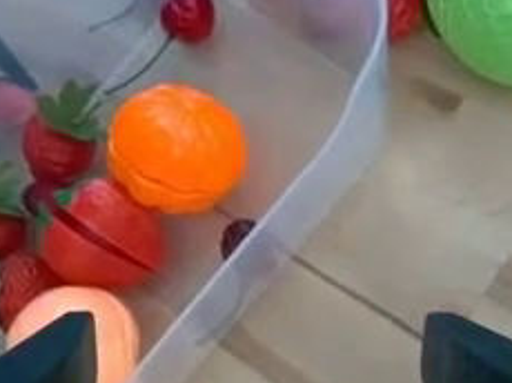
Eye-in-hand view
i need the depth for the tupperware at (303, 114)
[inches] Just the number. 11.6
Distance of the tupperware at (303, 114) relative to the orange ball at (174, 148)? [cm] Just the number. 6.5
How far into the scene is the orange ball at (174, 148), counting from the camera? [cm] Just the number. 25.9
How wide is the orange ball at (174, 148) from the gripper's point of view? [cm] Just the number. 5.2
